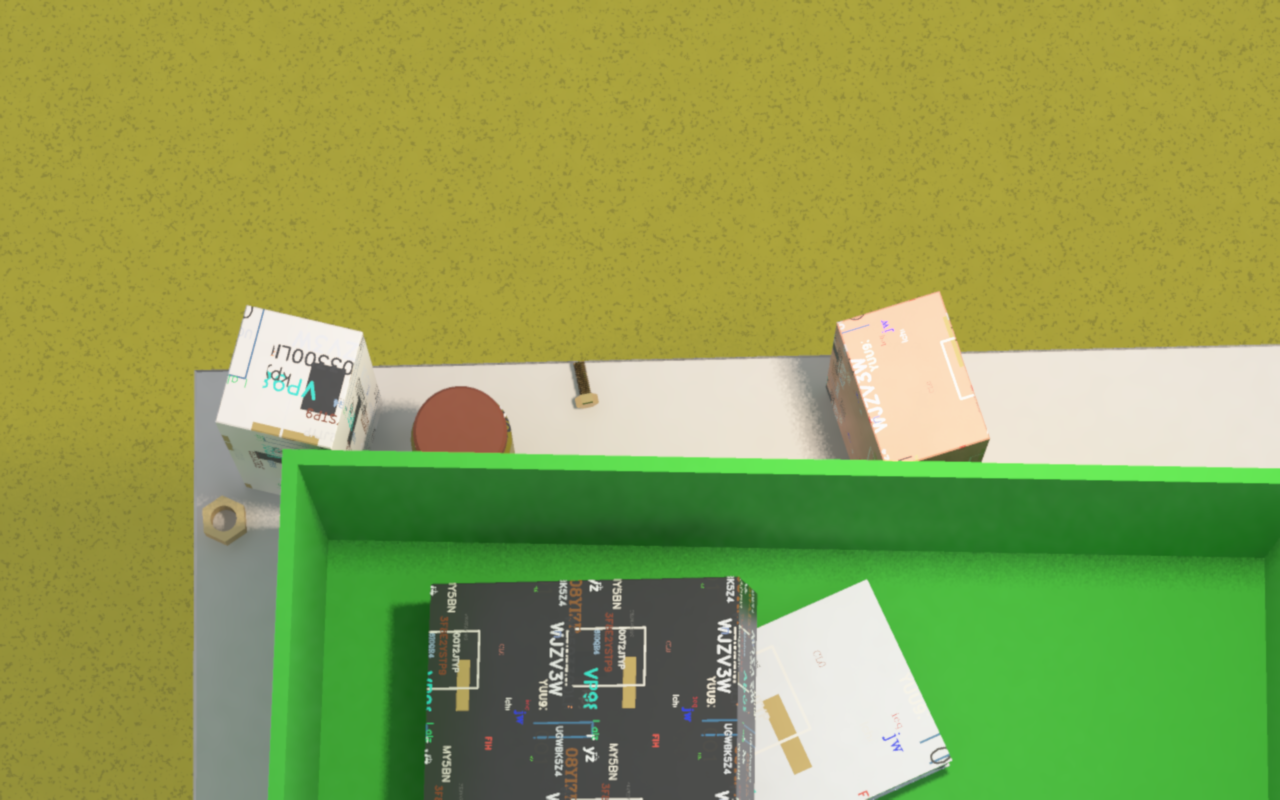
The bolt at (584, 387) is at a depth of two hundred fifty centimetres.
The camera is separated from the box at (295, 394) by two hundred thirty-two centimetres.
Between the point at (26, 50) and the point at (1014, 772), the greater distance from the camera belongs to the point at (26, 50).
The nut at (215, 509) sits two hundred forty-eight centimetres from the camera.
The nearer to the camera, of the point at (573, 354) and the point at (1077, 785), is the point at (1077, 785).
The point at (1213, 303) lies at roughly three hundred fifty centimetres from the camera.
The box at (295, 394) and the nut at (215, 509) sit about eighteen centimetres from each other.
